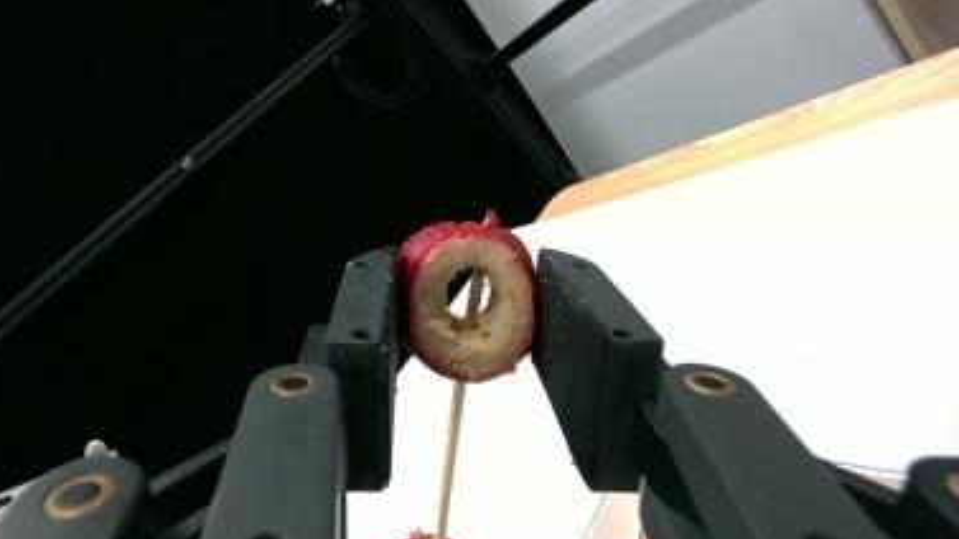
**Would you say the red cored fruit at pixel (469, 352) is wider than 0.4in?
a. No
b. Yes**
b.

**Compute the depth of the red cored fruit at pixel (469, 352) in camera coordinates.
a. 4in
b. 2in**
a.

